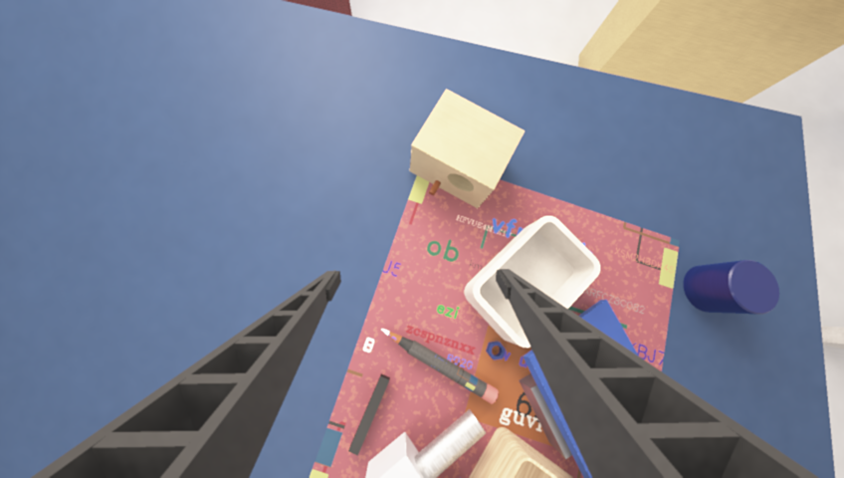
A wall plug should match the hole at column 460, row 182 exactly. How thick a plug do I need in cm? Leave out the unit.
3.0
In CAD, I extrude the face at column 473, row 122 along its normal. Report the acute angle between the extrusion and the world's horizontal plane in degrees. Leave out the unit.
90
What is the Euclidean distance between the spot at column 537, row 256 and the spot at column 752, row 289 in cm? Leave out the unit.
19.9
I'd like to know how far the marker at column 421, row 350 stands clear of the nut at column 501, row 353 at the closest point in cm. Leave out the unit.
2.3
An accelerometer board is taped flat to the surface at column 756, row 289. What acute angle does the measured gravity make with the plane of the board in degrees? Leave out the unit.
90
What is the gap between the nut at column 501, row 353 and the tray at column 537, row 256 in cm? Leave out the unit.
0.6
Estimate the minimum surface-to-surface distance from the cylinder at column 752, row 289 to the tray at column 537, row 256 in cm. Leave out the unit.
12.3
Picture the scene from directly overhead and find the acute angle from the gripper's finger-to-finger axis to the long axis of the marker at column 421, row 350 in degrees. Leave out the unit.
31
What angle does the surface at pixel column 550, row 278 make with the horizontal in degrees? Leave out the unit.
0
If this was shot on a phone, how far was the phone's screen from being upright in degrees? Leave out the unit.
78
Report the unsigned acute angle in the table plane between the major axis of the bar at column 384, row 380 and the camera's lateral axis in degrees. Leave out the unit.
67
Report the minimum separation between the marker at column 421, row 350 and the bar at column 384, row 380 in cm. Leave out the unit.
2.9
